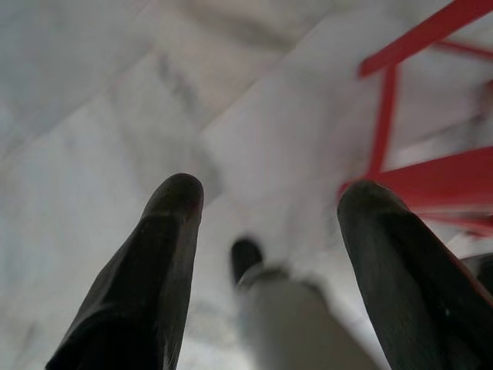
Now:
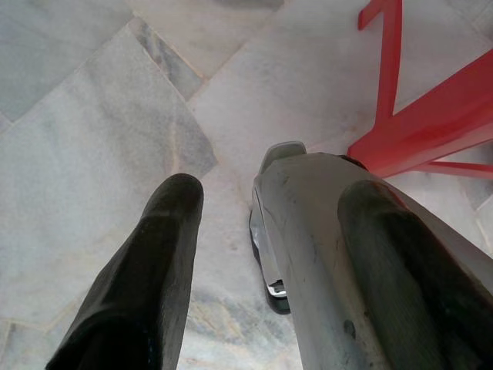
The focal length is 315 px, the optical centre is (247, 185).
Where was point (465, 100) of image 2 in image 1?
[439, 187]
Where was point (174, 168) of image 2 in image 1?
hidden
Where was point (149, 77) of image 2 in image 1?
[166, 107]
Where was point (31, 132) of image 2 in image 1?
[53, 149]
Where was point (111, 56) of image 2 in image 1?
[131, 84]
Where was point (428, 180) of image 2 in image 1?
hidden
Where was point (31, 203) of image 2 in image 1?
[51, 216]
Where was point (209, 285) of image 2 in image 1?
[211, 299]
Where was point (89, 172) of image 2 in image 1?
[106, 191]
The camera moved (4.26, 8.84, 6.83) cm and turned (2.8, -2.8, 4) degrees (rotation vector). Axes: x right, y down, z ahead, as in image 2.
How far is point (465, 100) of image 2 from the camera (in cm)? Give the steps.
Match in image 1: (439, 187)
Lens distortion: small
Corrected for the turn = (439, 187) rotated by (-2.8, 2.8, -4) degrees = (461, 188)
Parallax in y = 188 - 100 = 88 px
Pixels from centre = 188 - 185 = 3 px
Depth = (focal length * move down - pixels from centre * move ahead) / parallax = (315 * 8.84 - 3 * 6.83) / 88 = (2784.6 - 20.49) / 88 = 2764.11 / 88 = 31.4 cm
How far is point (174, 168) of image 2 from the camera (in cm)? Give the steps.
Match in image 1: hidden, so can't triangulate
Estimated depth: about 59.7 cm
